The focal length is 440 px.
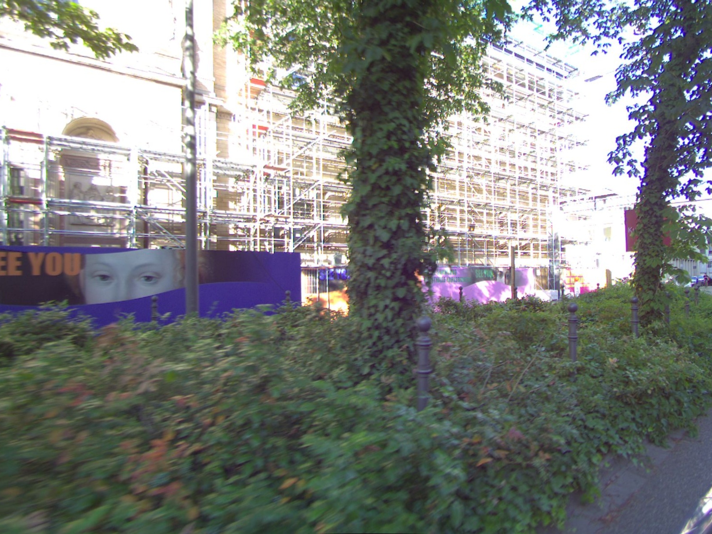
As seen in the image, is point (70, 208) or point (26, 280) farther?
point (70, 208)

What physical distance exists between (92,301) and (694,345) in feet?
31.3

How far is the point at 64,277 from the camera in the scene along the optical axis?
7390 mm

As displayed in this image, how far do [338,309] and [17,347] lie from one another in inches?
151

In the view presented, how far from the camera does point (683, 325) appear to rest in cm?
734

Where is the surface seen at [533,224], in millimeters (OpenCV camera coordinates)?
(14304, -3267, 34938)

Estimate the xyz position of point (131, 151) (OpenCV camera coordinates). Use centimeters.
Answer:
(-784, -390, 1577)

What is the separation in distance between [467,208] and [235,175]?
16.5 m

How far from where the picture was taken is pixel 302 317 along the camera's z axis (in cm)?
756

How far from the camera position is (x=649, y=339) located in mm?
6095

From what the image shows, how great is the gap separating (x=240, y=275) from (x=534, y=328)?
5645 millimetres

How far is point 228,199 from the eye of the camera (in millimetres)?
21419

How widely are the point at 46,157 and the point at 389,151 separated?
1547 cm

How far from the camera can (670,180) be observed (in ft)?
21.8

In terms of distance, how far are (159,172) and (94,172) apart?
2.42 metres

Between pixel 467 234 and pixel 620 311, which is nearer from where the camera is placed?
pixel 620 311

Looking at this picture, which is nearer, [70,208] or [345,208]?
[345,208]

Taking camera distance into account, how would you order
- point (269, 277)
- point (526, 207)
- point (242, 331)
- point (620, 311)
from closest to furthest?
1. point (242, 331)
2. point (620, 311)
3. point (269, 277)
4. point (526, 207)

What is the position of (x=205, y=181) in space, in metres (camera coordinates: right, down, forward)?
(-6.80, -3.72, 20.22)

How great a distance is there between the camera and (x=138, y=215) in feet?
52.2

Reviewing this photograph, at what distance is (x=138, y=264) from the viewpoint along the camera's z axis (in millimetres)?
7990

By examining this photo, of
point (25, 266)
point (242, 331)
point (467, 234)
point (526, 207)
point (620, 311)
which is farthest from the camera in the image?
point (526, 207)

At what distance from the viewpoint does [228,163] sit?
1837 cm
